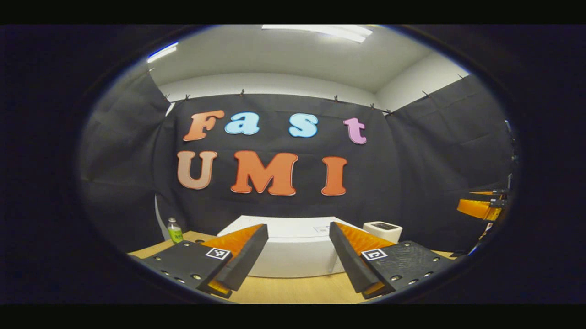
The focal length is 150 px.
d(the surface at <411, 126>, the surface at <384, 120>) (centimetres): 23
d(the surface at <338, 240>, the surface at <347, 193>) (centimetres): 66
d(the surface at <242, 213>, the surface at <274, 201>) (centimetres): 21
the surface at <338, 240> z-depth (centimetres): 10
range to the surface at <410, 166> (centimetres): 68
